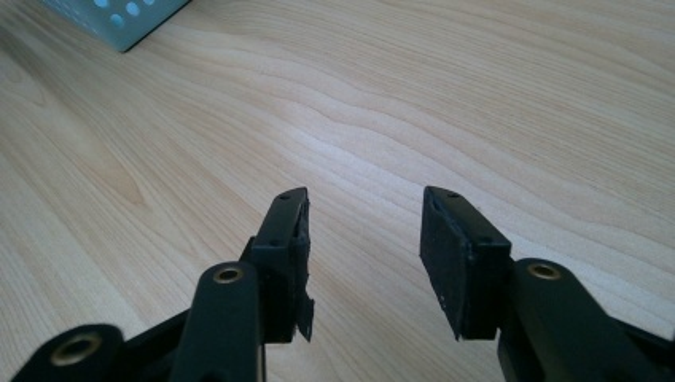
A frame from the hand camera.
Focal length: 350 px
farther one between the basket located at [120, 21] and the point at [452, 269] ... the basket located at [120, 21]
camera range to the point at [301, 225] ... 8.8 cm
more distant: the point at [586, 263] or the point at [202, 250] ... the point at [202, 250]
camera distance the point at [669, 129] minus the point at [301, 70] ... -6.2 cm
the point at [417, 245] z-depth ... 16.2 cm
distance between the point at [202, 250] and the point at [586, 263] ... 17.8 cm
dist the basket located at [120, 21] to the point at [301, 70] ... 14.9 cm
